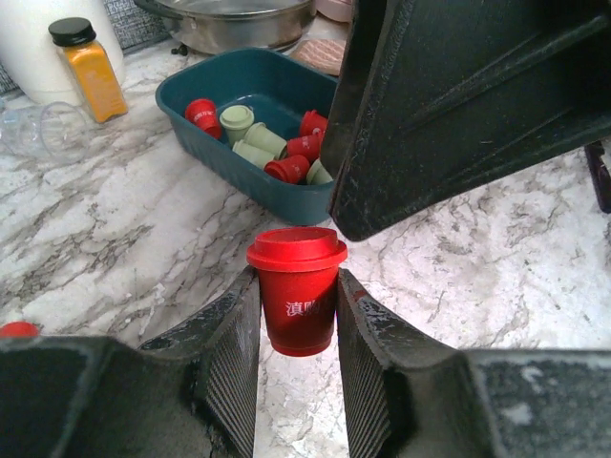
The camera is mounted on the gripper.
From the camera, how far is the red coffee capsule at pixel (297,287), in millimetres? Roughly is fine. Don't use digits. one hundred twenty-six millimetres
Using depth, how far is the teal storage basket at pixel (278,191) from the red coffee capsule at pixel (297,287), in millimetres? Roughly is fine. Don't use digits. two hundred millimetres
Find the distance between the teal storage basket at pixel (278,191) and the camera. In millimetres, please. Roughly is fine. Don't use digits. three hundred seventeen millimetres
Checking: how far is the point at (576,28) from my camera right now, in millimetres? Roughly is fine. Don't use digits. eighty-two millimetres
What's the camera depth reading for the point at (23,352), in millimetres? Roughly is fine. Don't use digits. thirty-five millimetres
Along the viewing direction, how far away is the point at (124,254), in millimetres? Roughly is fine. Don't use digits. three hundred thirty-nine millimetres
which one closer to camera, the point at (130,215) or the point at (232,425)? the point at (232,425)
